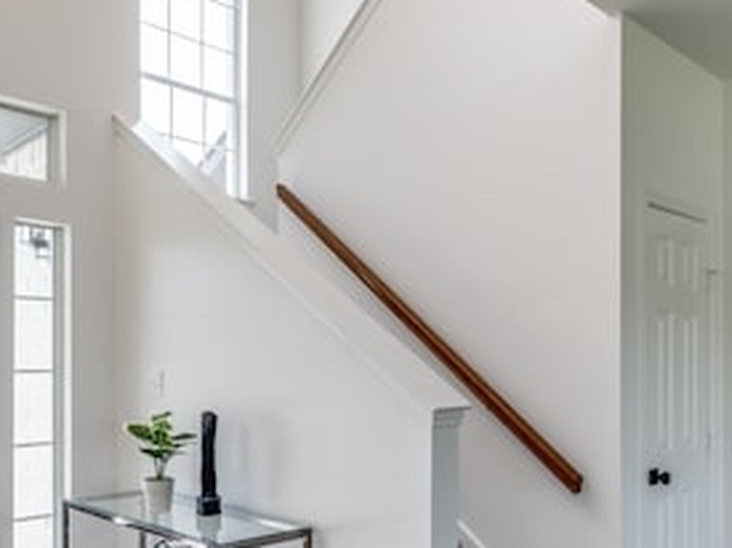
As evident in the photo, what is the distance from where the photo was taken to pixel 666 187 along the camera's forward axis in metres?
3.31

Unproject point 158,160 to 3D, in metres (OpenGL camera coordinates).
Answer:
(-0.96, 0.50, -3.56)

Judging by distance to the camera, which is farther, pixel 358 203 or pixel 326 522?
pixel 358 203

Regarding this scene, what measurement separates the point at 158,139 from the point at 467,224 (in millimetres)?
1502

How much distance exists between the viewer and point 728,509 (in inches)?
140

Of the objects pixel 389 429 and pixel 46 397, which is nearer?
pixel 389 429

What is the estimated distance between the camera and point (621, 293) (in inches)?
116

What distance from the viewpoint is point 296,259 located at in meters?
2.85

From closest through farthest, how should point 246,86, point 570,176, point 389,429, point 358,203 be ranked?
point 389,429 < point 570,176 < point 358,203 < point 246,86

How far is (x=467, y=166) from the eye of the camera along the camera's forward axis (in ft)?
11.5

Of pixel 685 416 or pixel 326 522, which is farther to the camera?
pixel 685 416

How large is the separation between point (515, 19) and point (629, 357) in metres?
1.50

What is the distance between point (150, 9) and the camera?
16.8 ft

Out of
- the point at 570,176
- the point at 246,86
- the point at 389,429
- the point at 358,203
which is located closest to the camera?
the point at 389,429

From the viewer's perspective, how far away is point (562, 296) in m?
3.10

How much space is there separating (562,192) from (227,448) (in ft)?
5.51

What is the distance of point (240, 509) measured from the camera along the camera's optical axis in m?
2.84

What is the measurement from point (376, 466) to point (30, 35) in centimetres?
265

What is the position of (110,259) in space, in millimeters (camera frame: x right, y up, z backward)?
(-1268, 58, -3745)

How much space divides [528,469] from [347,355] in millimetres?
1072

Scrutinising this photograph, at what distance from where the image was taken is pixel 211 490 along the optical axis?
2.84 m

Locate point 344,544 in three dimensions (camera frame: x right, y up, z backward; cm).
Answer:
(-7, -91, -246)

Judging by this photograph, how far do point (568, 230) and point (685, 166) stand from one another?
72 centimetres
